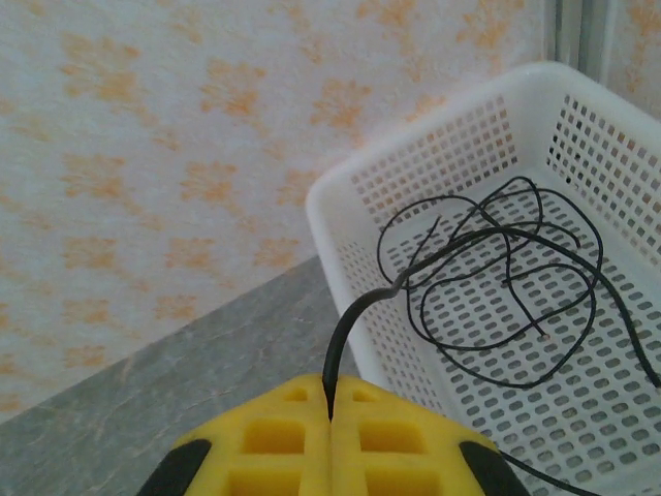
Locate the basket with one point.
<413, 155>
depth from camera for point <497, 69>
around 38cm
